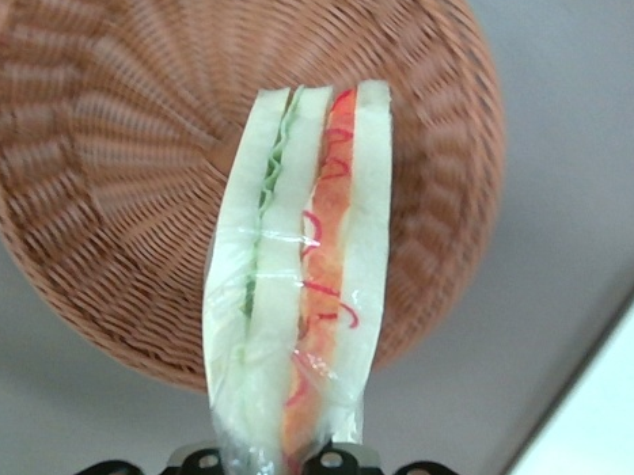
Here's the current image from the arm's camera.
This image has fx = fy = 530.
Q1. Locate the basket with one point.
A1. <52, 187>

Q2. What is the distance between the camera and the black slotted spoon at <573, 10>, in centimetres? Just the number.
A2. Not in the image

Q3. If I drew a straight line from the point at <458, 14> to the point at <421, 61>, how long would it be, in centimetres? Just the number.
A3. 4.0

